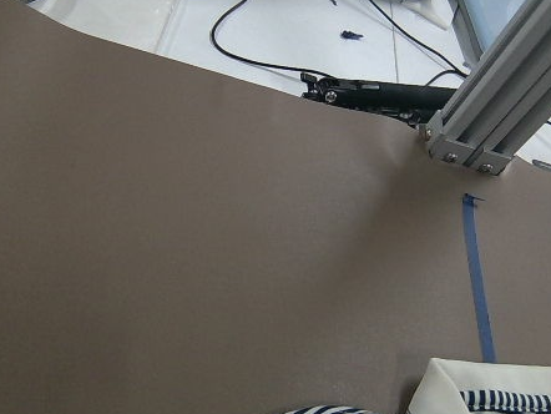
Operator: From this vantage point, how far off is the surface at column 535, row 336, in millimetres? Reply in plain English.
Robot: The surface at column 535, row 336 has a depth from the camera of 391 millimetres.
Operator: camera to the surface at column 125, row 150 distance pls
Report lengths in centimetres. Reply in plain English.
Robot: The surface at column 125, row 150 has a depth from the camera of 37.5 centimetres.
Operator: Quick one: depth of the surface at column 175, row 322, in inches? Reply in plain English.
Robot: The camera sees the surface at column 175, row 322 at a depth of 12.5 inches.
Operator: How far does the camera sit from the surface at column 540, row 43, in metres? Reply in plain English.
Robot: The distance between the lens and the surface at column 540, row 43 is 0.366 metres.
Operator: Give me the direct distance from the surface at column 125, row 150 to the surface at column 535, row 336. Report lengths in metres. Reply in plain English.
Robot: Taking depth into account, the surface at column 125, row 150 and the surface at column 535, row 336 are 0.303 metres apart.
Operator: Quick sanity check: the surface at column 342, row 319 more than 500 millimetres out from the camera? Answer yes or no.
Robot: No.
